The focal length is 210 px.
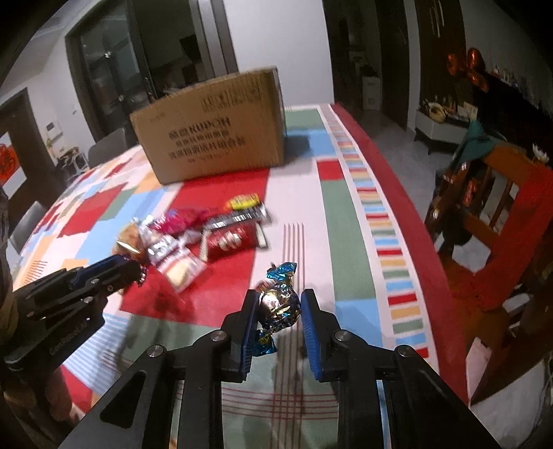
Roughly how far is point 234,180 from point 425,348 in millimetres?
315

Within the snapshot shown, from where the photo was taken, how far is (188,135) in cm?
27.2

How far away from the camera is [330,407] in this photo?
0.107m

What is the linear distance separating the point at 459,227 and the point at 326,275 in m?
0.408

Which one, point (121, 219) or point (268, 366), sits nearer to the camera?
point (268, 366)

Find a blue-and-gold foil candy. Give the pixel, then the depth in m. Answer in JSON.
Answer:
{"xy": [281, 306], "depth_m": 0.114}

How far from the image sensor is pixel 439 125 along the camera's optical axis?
1.401 meters

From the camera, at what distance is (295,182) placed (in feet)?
0.924

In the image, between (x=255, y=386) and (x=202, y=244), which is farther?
(x=202, y=244)

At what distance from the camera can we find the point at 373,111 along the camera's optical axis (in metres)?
2.776

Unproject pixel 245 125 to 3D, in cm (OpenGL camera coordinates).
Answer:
(-4.7, 15.4, -26.1)

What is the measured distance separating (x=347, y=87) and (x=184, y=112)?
11.363ft

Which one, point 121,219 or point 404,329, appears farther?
point 121,219

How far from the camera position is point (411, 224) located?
0.199m

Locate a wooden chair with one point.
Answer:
(483, 230)

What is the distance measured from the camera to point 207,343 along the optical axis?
68 millimetres

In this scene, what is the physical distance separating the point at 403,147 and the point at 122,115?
2767 millimetres

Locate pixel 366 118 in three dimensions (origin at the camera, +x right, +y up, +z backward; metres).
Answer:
(1.224, 1.680, -2.491)

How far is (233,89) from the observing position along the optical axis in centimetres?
22.0
